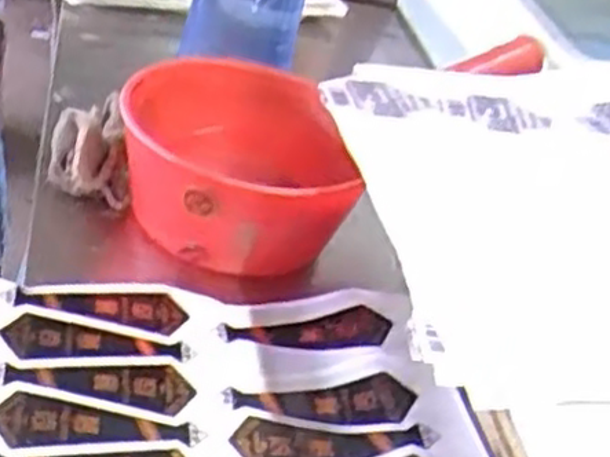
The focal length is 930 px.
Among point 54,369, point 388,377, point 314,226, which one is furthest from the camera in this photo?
point 314,226

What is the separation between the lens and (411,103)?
61.4 centimetres

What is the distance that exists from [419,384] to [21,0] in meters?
2.239

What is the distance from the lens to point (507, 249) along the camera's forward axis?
58.7 cm

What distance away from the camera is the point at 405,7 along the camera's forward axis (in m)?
1.173

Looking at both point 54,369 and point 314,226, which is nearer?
point 54,369

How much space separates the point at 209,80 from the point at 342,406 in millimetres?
279

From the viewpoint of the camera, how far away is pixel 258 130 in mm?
693

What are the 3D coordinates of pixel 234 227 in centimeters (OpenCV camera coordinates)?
(-4.3, 0.0, 57.4)

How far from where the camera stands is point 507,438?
38.1 cm

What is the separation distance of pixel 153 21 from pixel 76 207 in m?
0.373

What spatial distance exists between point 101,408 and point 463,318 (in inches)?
9.07

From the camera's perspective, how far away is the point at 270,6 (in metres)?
0.876

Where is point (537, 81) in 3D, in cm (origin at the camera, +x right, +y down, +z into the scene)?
(16.5, -10.4, 70.2)

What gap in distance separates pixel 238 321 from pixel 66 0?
1.613ft

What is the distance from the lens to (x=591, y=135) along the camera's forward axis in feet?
2.104

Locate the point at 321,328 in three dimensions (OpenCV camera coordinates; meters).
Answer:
(0.010, 0.061, 0.575)

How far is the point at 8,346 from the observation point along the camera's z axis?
0.492m

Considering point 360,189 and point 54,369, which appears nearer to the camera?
point 54,369

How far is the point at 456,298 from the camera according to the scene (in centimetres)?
58.3

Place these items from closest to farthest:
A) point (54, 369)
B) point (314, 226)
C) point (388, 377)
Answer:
point (54, 369) → point (388, 377) → point (314, 226)

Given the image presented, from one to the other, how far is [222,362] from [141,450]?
91 mm

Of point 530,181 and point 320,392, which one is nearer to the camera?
point 320,392
